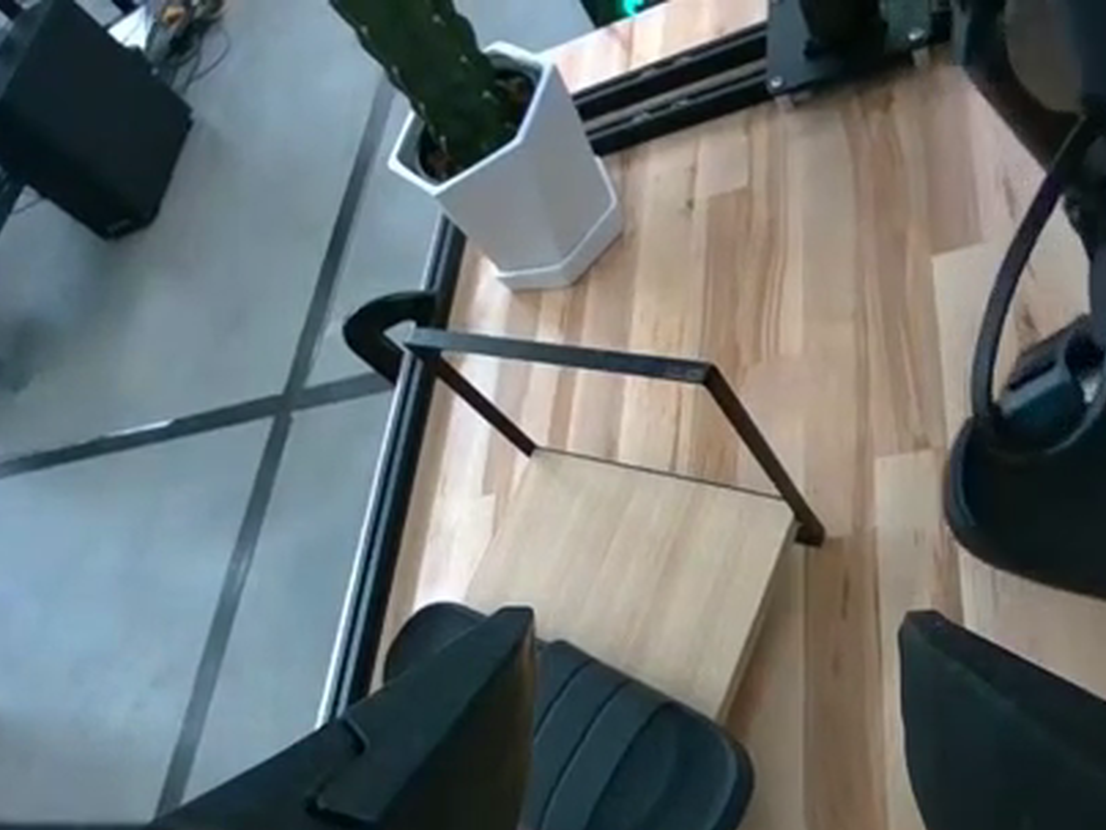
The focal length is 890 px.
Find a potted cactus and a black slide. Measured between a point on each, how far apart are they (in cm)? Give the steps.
Potted cactus: pixel (494, 152), depth ≈ 65.2 cm
Black slide: pixel (639, 779), depth ≈ 42.3 cm
Offset across the image ≈ 40.4 cm
Depth offset = 65.2 - 42.3 = 22.9 cm
Distance = sqrt(offset across the image^2 + depth offset^2) = sqrt(40.4^2 + 22.9^2) = 46.4 cm
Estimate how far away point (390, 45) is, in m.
0.58
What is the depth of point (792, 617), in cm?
52.6
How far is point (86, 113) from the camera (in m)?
3.03
